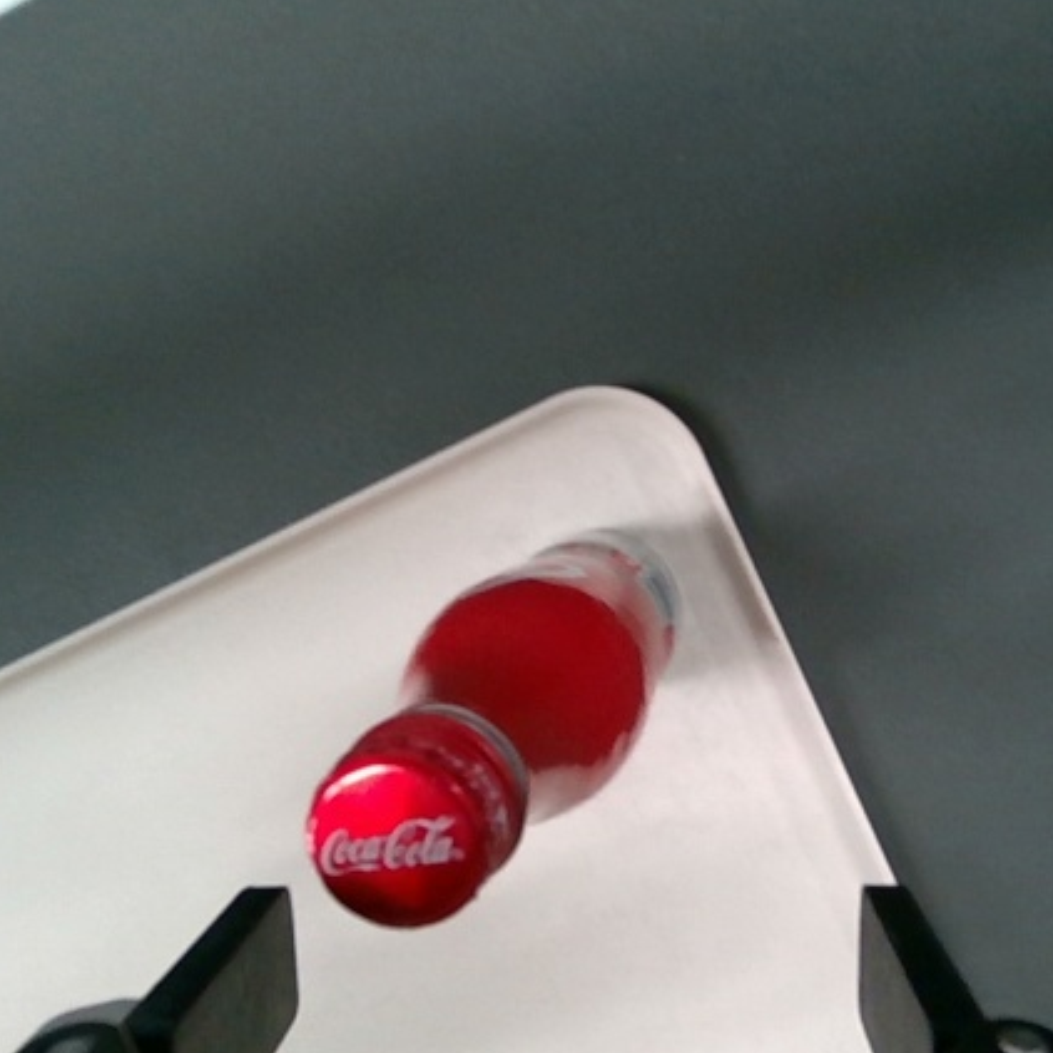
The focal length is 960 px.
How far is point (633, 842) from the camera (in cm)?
31.6
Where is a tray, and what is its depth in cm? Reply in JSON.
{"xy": [641, 1004], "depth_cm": 32.3}
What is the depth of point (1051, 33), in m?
0.273
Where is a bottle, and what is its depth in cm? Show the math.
Position in the image: (528, 680)
Edge pixels: (416, 646), (574, 804)
Span in the image = √((574 - 416)² + (804 - 646)²) = 223 px
True span ≈ 4.5 cm
Distance = focal length · true span / span in the image = 960 · 4.5 / 223 = 19.4 cm
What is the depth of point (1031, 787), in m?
0.303
